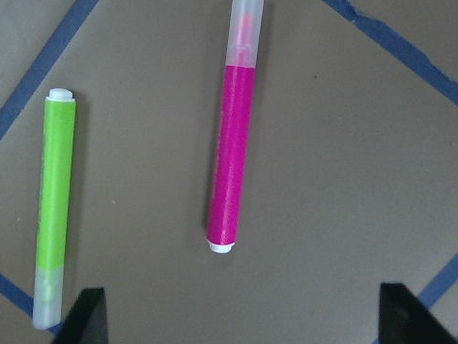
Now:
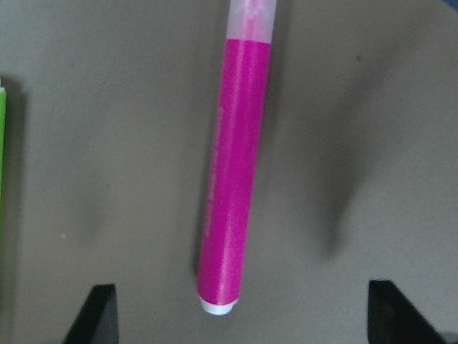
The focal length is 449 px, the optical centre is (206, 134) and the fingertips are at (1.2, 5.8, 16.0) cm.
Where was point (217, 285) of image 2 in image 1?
[220, 232]
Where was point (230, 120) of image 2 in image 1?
[228, 120]
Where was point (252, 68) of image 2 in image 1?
[243, 85]
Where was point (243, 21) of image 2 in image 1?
[236, 54]
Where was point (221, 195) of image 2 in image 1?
[223, 172]
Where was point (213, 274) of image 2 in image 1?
[217, 224]
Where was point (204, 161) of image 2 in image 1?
[210, 148]
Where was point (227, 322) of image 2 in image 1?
[227, 259]
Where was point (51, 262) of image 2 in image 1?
[104, 221]
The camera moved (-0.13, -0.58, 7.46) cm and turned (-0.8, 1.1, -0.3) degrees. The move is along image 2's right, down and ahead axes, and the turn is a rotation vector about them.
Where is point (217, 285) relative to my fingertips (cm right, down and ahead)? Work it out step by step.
Same point in image 1: (220, 232)
Lens distortion: small
Corrected for the turn = (220, 232) rotated by (0.8, -1.1, 0.3) degrees = (211, 225)
Parallax in y = 225 - 285 = -60 px
Pixels from centre = 225 - 134 = 91 px
Depth = (focal length * move down - pixels from centre * move ahead) / parallax = (449 * (-0.58) - 91 * 7.46) / (-60) = (-260.42 - 678.86) / (-60) = -939.28 / (-60) = 15.7 cm
Right of the camera = (x - centre x) * depth / focal length = (217 - 206) * 15.7 / 449 = 0.4 cm
Down from the camera = (y - centre y) * depth / focal length = (285 - 134) * 15.7 / 449 = 5.3 cm
From the fingertips = (right, down, depth) - fingertips = (0.4, 5.3, 15.7) - (1.2, 5.8, 16.0) = (-0.8, -0.5, -0.3) cm
Between the fingers? yes
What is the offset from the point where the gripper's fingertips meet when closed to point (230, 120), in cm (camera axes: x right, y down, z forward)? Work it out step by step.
Same point in image 1: (228, 120)
Lens distortion: small
Corrected for the turn = (228, 120) rotated by (0.8, -1.1, 0.3) degrees = (219, 114)
Parallax in x = 219 - 230 = -11 px
Pixels from centre = 219 - 206 = 13 px
Depth = (focal length * move right - pixels from centre * move ahead) / parallax = (449 * (-0.13) - 13 * 7.46) / (-11) = (-58.37 - 96.98) / (-11) = -155.35 / (-11) = 14.1 cm
Right of the camera = (x - centre x) * depth / focal length = (230 - 206) * 14.1 / 449 = 0.8 cm
Down from the camera = (y - centre y) * depth / focal length = (120 - 134) * 14.1 / 449 = -0.4 cm
From the fingertips = (right, down, depth) - fingertips = (0.8, -0.4, 14.1) - (1.2, 5.8, 16.0) = (-0.4, -6.2, -1.9) cm
Between the fingers? no
